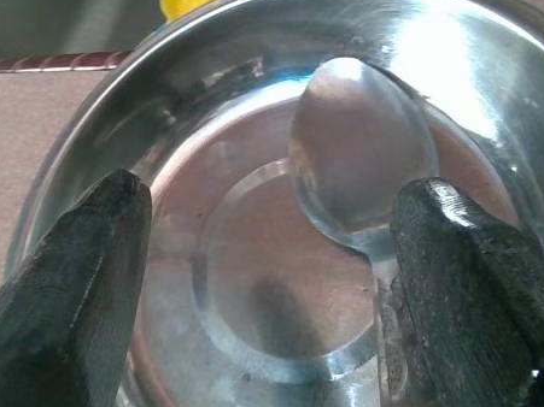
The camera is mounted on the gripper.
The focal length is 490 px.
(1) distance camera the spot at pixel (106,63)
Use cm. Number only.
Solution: 20.8
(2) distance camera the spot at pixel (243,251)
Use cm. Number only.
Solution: 15.4
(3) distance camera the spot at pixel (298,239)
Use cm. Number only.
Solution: 14.9
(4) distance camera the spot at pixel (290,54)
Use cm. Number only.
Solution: 16.0
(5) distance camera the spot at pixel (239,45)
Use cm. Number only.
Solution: 15.9
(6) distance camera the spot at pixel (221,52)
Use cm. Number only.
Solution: 16.0
